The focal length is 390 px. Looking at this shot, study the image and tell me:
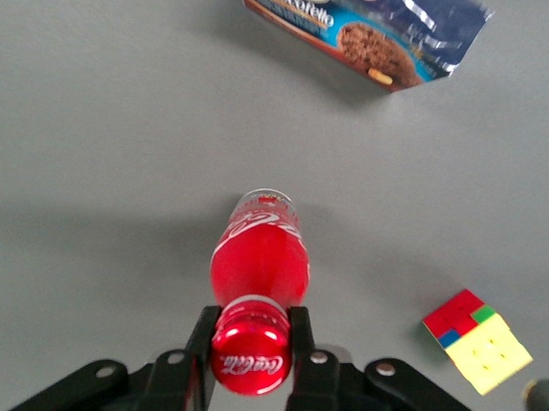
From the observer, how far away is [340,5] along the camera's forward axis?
0.243 meters

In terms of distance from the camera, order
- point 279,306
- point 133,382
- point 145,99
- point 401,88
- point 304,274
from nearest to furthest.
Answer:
point 133,382
point 279,306
point 304,274
point 401,88
point 145,99

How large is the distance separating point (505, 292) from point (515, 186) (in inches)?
4.26

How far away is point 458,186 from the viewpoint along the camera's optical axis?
362 mm

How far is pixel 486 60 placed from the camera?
0.341 m

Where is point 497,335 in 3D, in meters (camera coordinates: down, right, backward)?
(0.112, 0.192, -0.330)

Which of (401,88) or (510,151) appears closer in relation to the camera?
(401,88)

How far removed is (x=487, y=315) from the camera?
0.333 metres

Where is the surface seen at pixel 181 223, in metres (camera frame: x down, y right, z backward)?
(0.017, -0.088, -0.364)

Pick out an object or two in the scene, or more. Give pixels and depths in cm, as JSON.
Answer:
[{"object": "bottle", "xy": [260, 255], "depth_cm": 18.3}, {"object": "colour cube", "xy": [476, 340], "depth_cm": 33.1}]

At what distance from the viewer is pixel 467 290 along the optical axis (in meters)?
0.380

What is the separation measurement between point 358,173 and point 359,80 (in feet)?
0.275

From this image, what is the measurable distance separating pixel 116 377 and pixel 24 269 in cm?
33.2

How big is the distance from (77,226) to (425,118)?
34.1 cm

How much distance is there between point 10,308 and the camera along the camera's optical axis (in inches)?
14.85

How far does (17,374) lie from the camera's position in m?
0.391

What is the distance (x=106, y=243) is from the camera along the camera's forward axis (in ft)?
1.203

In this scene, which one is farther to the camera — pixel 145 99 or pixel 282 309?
pixel 145 99
